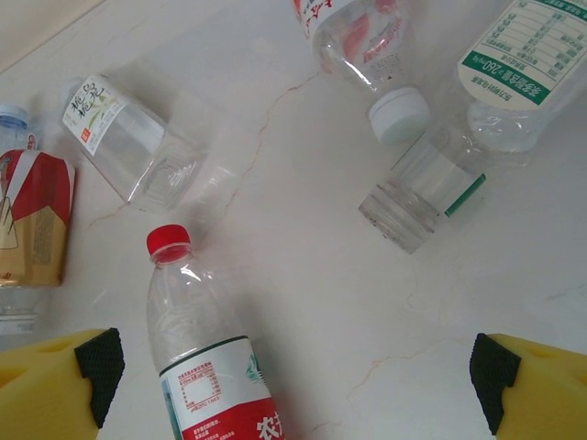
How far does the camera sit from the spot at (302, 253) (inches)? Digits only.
10.1

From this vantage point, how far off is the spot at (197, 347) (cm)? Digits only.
21.8

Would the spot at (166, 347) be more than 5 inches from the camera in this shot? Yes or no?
yes

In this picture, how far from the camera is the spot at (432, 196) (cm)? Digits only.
18.0

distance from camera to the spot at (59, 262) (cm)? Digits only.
37.3

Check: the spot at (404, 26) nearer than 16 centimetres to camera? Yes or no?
no

